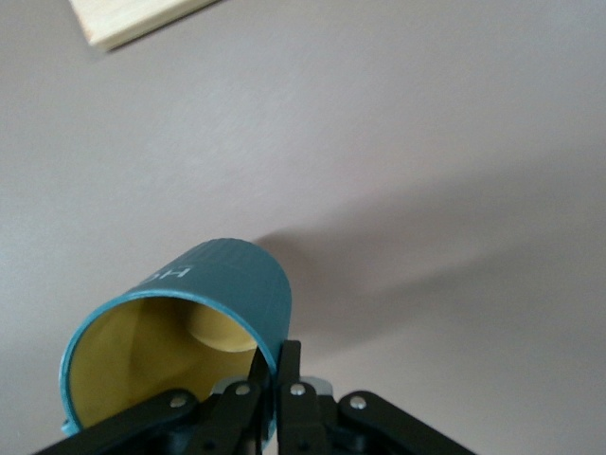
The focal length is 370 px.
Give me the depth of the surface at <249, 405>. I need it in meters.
0.110 meters

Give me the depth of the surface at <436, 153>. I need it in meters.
0.261 meters

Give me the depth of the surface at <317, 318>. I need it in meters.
0.289 meters

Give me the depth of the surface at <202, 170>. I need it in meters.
0.280 meters

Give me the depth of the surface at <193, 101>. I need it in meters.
0.273 meters

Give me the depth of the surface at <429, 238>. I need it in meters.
0.271 meters

